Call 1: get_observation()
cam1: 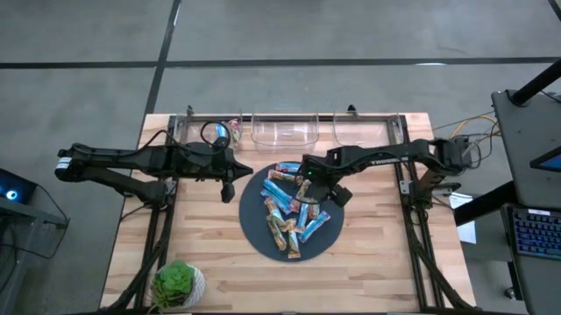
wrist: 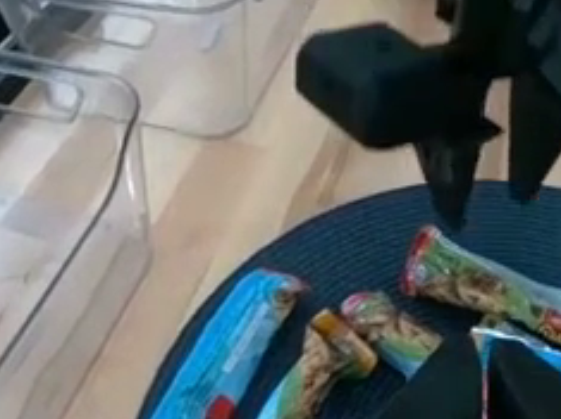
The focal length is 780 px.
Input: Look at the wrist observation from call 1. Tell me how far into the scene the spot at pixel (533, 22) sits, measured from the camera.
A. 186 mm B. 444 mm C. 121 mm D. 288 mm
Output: D. 288 mm
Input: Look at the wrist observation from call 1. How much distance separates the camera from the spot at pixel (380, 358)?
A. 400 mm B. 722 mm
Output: A. 400 mm
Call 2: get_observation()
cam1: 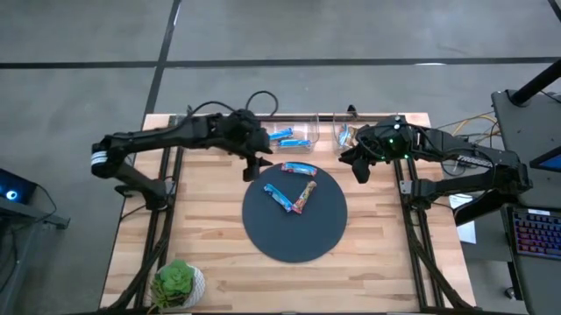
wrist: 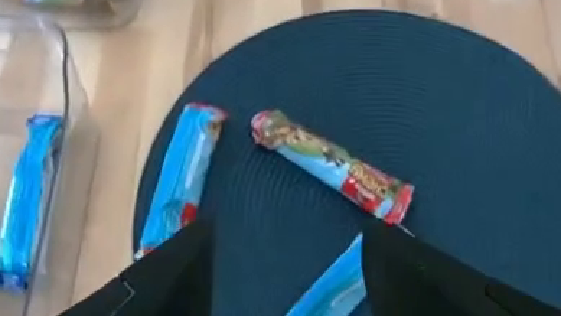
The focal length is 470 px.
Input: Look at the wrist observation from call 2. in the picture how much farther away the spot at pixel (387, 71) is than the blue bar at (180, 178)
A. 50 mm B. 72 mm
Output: B. 72 mm
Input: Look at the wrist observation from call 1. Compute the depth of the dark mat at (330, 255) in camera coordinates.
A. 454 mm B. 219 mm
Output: A. 454 mm
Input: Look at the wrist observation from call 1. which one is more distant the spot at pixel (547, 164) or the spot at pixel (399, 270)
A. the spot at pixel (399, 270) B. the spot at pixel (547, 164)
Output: A. the spot at pixel (399, 270)
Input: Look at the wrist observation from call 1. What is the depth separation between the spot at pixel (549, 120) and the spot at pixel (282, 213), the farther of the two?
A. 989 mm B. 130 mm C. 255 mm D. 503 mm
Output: B. 130 mm
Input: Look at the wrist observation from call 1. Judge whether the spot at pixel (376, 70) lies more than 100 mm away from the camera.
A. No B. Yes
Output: B. Yes
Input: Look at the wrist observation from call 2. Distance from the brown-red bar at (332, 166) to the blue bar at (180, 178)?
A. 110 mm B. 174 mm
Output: A. 110 mm
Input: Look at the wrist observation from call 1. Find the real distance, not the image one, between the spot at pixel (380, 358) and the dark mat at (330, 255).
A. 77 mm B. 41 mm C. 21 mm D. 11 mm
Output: A. 77 mm
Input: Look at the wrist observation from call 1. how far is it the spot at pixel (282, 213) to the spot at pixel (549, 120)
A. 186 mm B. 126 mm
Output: A. 186 mm
